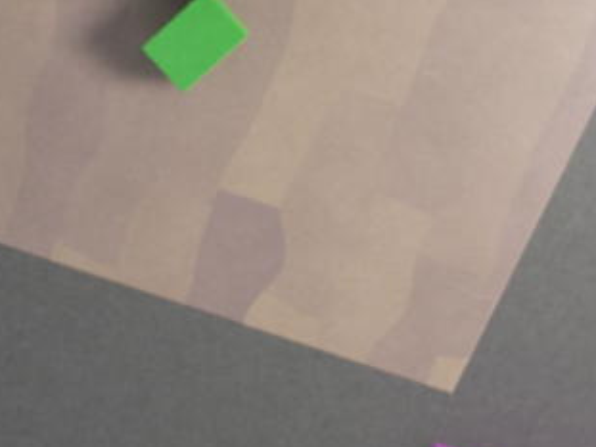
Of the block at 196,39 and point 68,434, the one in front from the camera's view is the block at 196,39.
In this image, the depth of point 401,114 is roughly 38.8 cm.
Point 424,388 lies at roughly 152.4 cm from the camera.
